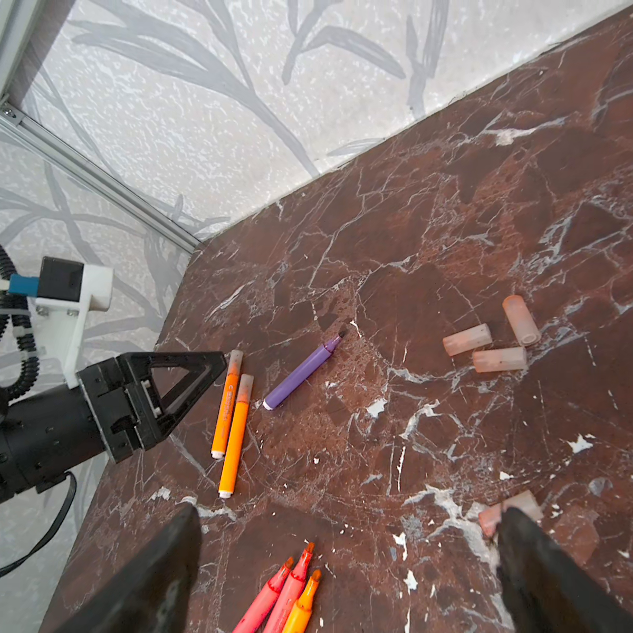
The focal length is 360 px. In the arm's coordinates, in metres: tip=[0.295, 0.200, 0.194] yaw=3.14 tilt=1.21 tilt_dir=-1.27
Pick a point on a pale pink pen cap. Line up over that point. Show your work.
Pale pink pen cap: at (475, 337)
Where the gripper would land: (531, 564)
Error right in the picture ~ 0.005 m, after correcting for the viewing angle (in raw pixels, the point is left of the landing spot)
Error up in the picture ~ 0.142 m
Picture right, in the arm's axes = (cos(yaw), sin(yaw)) = (cos(3.14), sin(3.14)) = (-1.000, 0.002)
Picture up, in the arm's axes = (-sin(yaw), cos(yaw)) = (-0.002, -1.000)
Move = error right * picture right + error up * picture up = 0.005 * (-1.000, 0.002) + 0.142 * (-0.002, -1.000) = (-0.005, -0.142) m
Goal = tip + move = (0.295, 0.200) + (-0.005, -0.142) = (0.290, 0.058) m
Distance to move = sqrt((-0.005)**2 + (-0.142)**2) = 0.142 m
Lined up before moving (within 0.02 m)? 0.142 >= 0.02, so no
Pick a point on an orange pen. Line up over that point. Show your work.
Orange pen: at (218, 449)
Where the gripper would land: (531, 564)
Error right in the picture ~ -0.312 m
Error up in the picture ~ 0.122 m
Picture right, in the arm's axes = (cos(yaw), sin(yaw)) = (cos(3.14), sin(3.14)) = (-1.000, 0.002)
Picture up, in the arm's axes = (-sin(yaw), cos(yaw)) = (-0.002, -1.000)
Move = error right * picture right + error up * picture up = -0.312 * (-1.000, 0.002) + 0.122 * (-0.002, -1.000) = (0.312, -0.123) m
Goal = tip + move = (0.295, 0.200) + (0.312, -0.123) = (0.607, 0.077) m
Distance to move = sqrt(0.312**2 + (-0.123)**2) = 0.335 m
Lined up before moving (within 0.02 m)? 0.335 >= 0.02, so no
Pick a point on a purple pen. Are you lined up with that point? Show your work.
Purple pen: at (324, 350)
Where the gripper would land: (531, 564)
Error right in the picture ~ -0.151 m
Error up in the picture ~ 0.189 m
Picture right, in the arm's axes = (cos(yaw), sin(yaw)) = (cos(3.14), sin(3.14)) = (-1.000, 0.002)
Picture up, in the arm's axes = (-sin(yaw), cos(yaw)) = (-0.002, -1.000)
Move = error right * picture right + error up * picture up = -0.151 * (-1.000, 0.002) + 0.189 * (-0.002, -1.000) = (0.151, -0.189) m
Goal = tip + move = (0.295, 0.200) + (0.151, -0.189) = (0.446, 0.011) m
Distance to move = sqrt(0.151**2 + (-0.189)**2) = 0.242 m
Lined up (within 0.02 m)? 0.242 >= 0.02, so no
